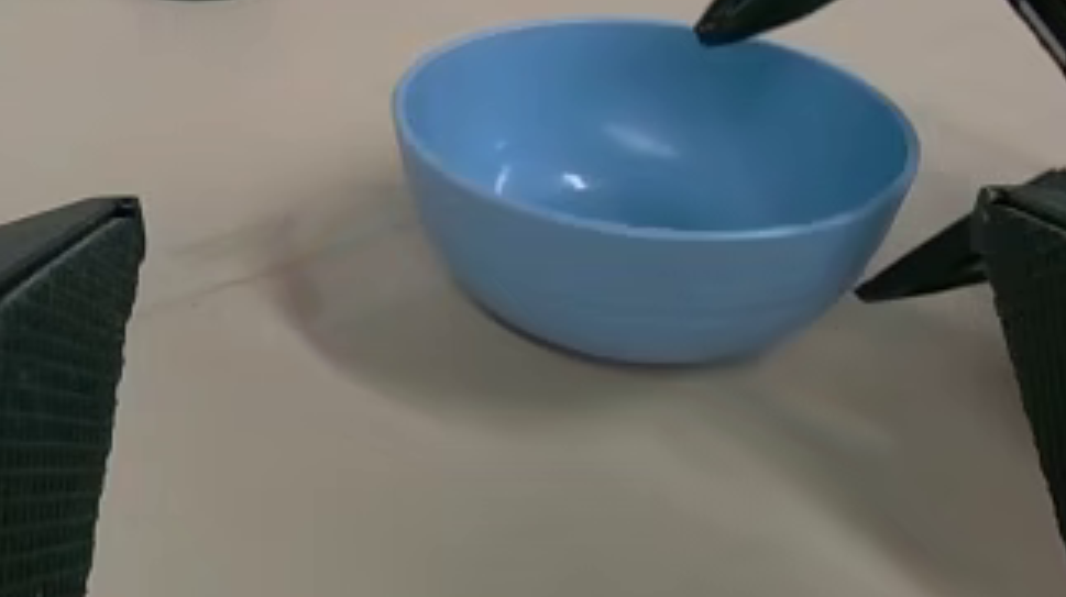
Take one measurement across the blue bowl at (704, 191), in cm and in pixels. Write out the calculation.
Actual size ~ 11.7 cm
Edge pixels: (410, 191), (909, 191)
Apparent size = 909 - 410 = 499 px
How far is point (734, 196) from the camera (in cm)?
37.8
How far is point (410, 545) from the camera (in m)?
0.275
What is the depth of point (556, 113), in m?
0.407
